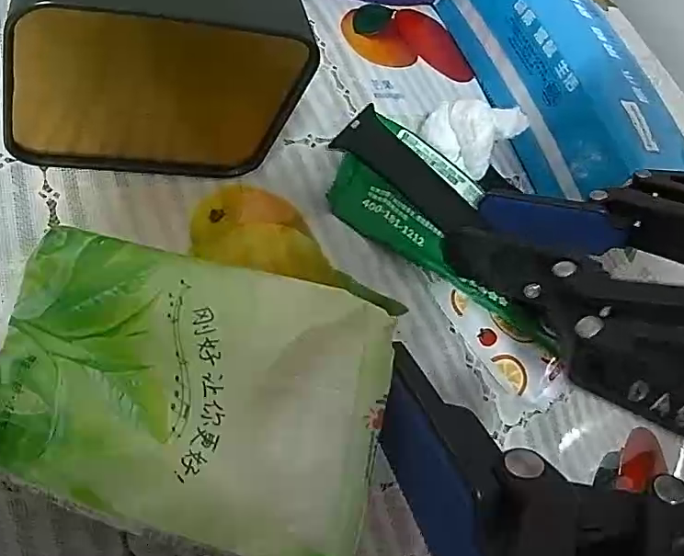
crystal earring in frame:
0
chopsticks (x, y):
not in the image
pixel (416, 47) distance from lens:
10.7 in
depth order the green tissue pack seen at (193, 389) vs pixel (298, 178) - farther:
pixel (298, 178)
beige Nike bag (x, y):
no beige Nike bag visible
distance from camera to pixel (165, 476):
3.6 in
